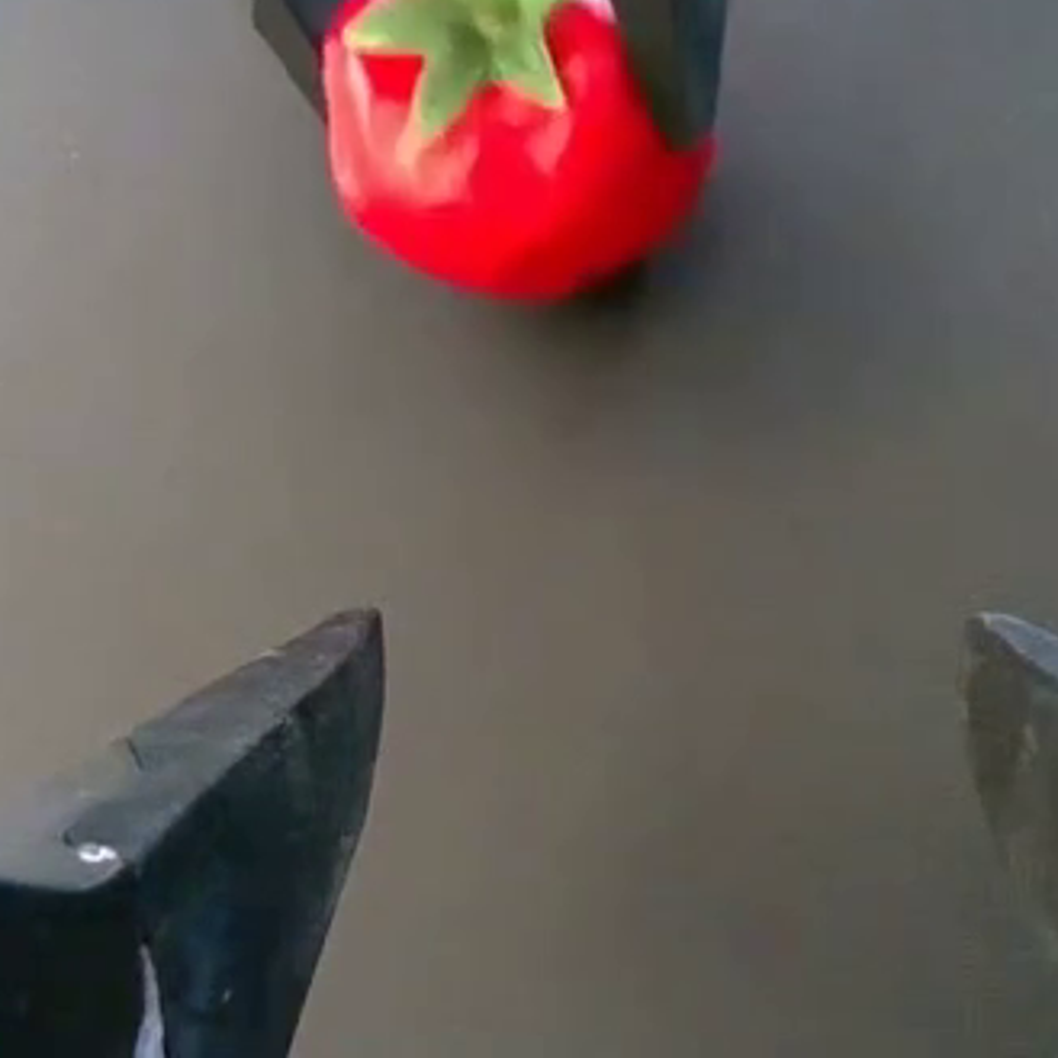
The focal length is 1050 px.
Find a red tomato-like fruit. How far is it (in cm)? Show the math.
Position in the image: (512, 175)
Endpoints: (339, 193), (615, 29)
Apparent size = √((615 - 339)² + (193 - 29)²) = 321 px
Actual size ≈ 5.1 cm
Distance = focal length · actual size / apparent size = 1050 · 5.1 / 321 = 16.7 cm
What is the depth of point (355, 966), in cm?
18.0
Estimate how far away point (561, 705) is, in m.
0.18
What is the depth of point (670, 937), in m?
0.17
